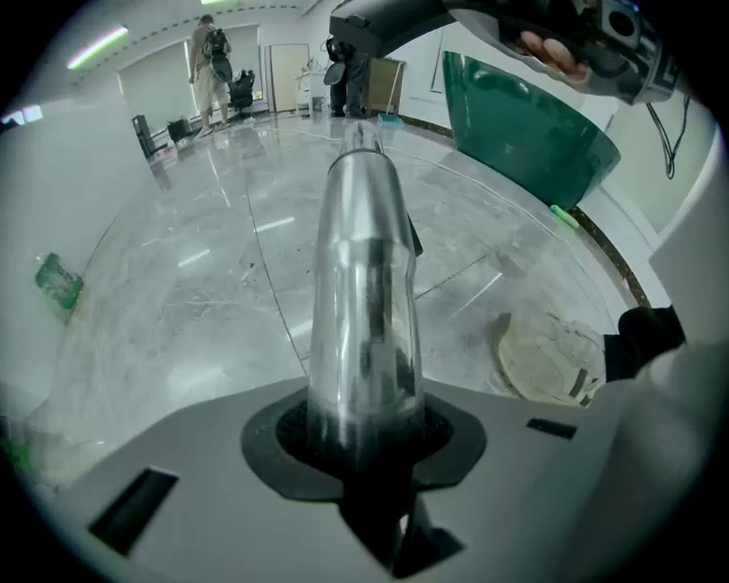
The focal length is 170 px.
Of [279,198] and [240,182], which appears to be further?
[240,182]

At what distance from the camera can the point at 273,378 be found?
14.6 cm

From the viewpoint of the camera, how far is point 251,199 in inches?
12.37

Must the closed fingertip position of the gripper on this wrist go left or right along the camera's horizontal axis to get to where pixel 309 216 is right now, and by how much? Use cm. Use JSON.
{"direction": "left", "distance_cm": 10.3}

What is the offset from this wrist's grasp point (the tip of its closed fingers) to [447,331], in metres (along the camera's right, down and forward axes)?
(0.091, -0.002, 0.078)

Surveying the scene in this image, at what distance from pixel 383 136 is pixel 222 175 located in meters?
0.876

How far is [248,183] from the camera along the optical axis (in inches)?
14.12

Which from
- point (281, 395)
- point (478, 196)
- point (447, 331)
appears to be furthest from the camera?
point (478, 196)

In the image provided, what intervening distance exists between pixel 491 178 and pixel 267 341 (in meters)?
1.020

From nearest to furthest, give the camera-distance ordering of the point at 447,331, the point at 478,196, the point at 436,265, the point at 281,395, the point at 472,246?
the point at 281,395 → the point at 447,331 → the point at 436,265 → the point at 472,246 → the point at 478,196

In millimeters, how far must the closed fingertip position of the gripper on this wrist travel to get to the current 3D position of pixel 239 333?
155

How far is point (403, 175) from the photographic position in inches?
17.29

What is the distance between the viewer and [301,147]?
0.556 metres

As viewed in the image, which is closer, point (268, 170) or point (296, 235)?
point (296, 235)

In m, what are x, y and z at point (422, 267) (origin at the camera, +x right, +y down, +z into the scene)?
(0.086, -0.032, 0.241)

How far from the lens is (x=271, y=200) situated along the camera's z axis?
1.026 feet

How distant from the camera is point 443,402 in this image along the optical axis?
0.066m

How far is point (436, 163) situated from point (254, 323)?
79.8 cm

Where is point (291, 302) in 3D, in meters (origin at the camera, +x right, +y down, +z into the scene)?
(-0.084, 0.016, 0.193)

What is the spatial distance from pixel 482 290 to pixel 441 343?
117 mm

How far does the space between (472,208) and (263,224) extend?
475 mm

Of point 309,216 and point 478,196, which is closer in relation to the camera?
point 309,216

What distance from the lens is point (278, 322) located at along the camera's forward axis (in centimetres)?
17.8

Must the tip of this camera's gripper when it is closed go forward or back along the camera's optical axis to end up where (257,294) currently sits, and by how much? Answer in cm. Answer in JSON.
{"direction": "forward", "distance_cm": 8.4}

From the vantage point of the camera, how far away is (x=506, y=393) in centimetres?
14.7

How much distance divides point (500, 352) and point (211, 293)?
37.0cm

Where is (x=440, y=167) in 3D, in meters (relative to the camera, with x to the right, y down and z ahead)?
(0.296, -0.462, 0.545)
